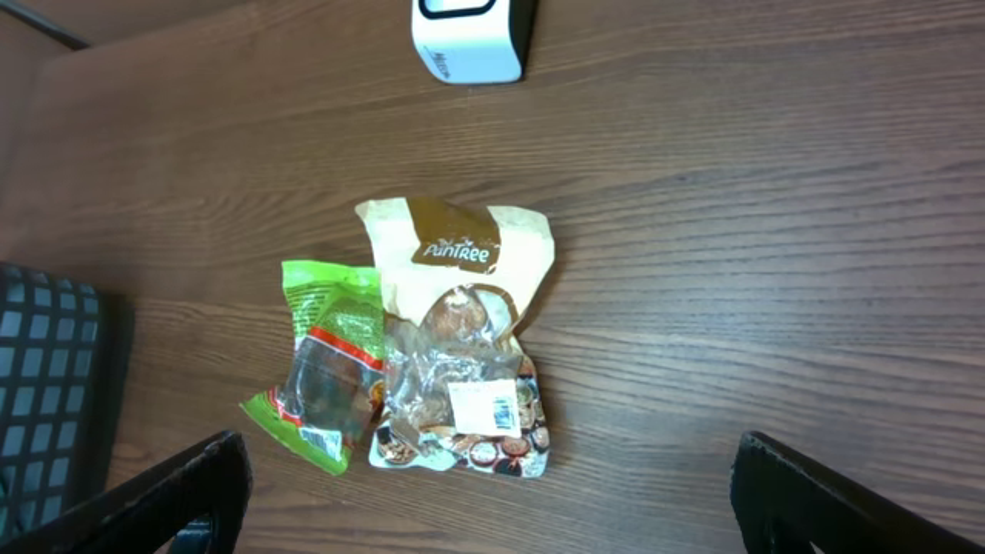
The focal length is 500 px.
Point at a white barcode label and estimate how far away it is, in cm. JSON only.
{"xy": [484, 400], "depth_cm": 35.0}
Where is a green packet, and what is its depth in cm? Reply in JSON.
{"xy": [313, 413], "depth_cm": 40.3}
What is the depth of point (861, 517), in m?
0.063
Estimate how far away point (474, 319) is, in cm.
37.5
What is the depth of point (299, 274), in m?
0.476
